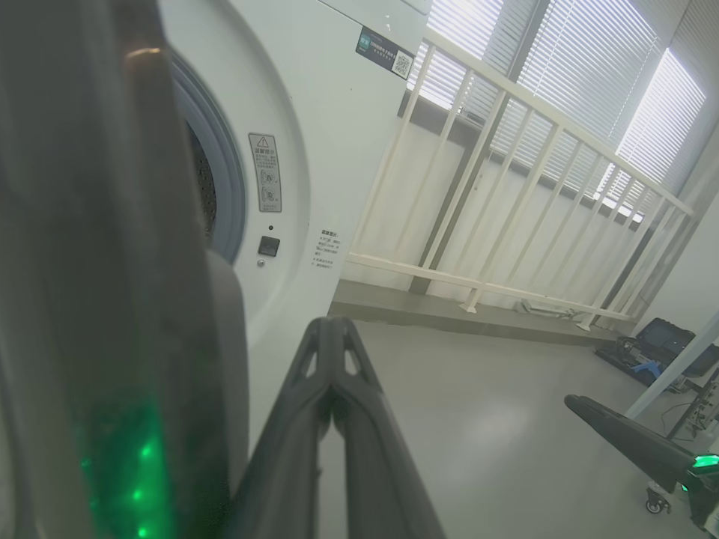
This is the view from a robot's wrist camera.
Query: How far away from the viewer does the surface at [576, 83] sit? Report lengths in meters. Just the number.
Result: 1.69
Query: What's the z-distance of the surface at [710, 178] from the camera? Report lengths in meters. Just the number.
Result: 2.26
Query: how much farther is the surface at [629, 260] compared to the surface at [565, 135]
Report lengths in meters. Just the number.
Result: 0.64
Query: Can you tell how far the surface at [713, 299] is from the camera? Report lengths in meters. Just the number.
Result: 2.21
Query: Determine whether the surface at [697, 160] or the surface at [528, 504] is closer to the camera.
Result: surface at [528, 504]
